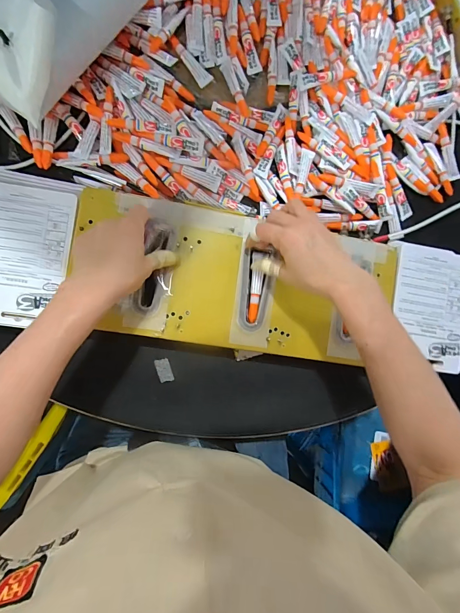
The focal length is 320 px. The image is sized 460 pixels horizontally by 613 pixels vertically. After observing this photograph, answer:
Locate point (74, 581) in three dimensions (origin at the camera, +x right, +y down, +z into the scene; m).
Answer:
(-0.085, 0.150, 0.178)

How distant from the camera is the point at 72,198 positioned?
0.398 m

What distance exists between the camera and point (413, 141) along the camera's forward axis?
479 mm

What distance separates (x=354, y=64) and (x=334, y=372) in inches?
17.23

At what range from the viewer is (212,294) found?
1.341 ft

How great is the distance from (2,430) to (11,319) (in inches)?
6.91

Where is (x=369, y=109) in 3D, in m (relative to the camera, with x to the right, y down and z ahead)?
(0.200, -0.281, 0.464)

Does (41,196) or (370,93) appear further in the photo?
(370,93)

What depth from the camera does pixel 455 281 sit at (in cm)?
45.9

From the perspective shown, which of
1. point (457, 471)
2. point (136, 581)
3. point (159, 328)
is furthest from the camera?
point (159, 328)

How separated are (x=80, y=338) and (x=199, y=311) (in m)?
0.148

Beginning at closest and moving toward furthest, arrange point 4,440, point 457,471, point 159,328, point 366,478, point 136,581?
point 136,581 < point 4,440 < point 457,471 < point 159,328 < point 366,478

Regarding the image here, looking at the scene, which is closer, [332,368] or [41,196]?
[41,196]

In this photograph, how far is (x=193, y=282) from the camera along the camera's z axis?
1.335 ft

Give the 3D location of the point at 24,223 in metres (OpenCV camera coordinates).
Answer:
(-0.246, -0.099, 0.390)

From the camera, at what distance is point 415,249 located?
450 millimetres

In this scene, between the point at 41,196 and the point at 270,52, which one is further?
the point at 270,52

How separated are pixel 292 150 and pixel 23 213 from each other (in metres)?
0.354

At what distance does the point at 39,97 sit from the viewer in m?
0.356

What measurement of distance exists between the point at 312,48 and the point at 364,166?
18.2 centimetres

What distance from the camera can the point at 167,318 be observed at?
397mm

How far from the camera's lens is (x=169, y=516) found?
222 millimetres

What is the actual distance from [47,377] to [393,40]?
2.124 feet
